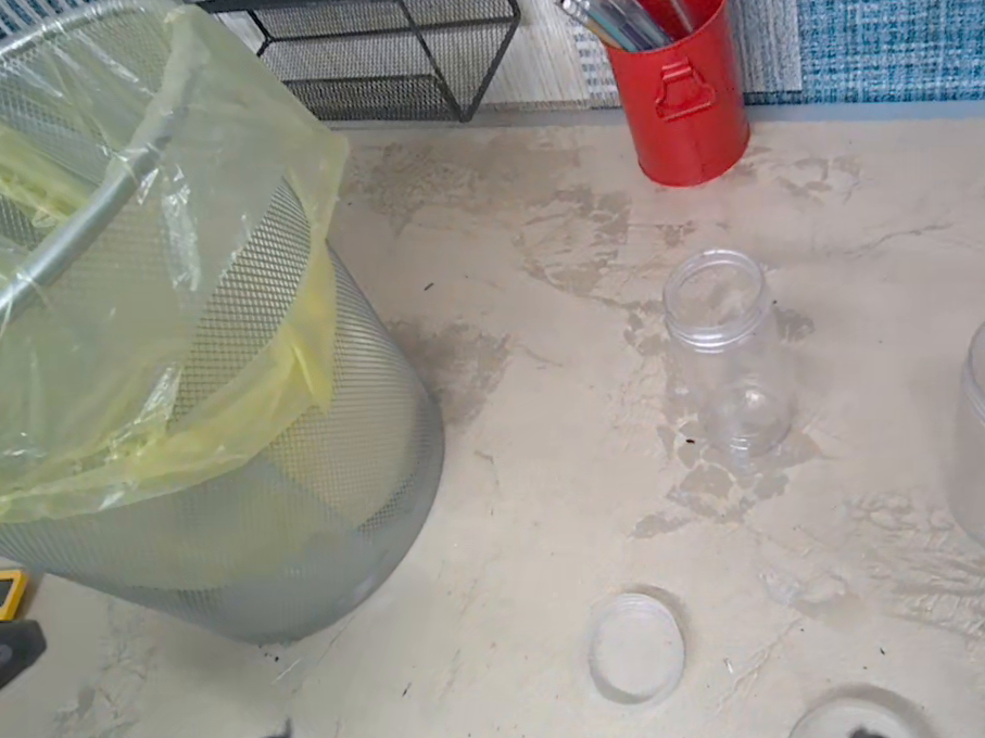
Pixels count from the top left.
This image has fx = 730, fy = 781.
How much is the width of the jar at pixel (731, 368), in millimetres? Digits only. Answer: 57
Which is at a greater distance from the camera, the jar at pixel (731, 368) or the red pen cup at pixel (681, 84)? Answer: red pen cup
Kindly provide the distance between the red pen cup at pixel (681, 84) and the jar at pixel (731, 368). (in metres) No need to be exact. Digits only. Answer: 0.23
